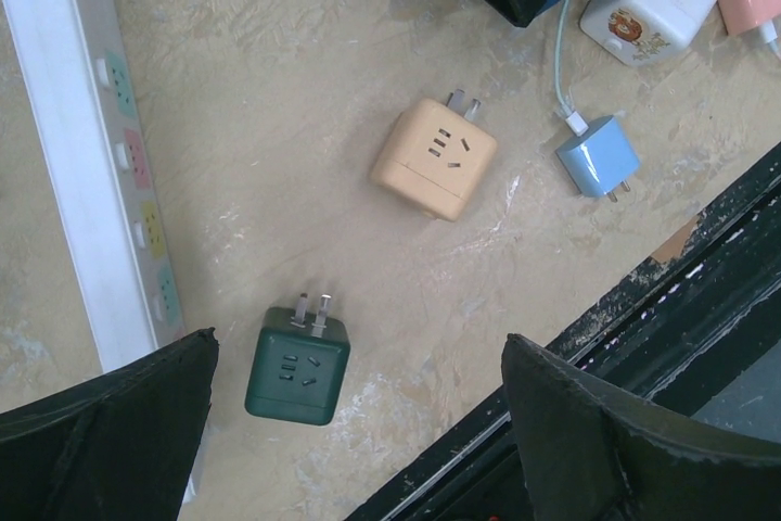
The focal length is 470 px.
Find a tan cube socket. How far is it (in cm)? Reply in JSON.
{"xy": [435, 159], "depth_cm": 27.5}
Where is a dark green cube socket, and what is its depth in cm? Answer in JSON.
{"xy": [297, 366], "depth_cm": 28.4}
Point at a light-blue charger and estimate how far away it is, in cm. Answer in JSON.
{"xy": [598, 157], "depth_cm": 32.4}
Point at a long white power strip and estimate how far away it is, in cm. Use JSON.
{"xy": [90, 186], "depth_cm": 22.6}
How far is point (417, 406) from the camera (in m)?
0.365
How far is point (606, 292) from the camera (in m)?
0.376
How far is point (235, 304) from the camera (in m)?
0.327
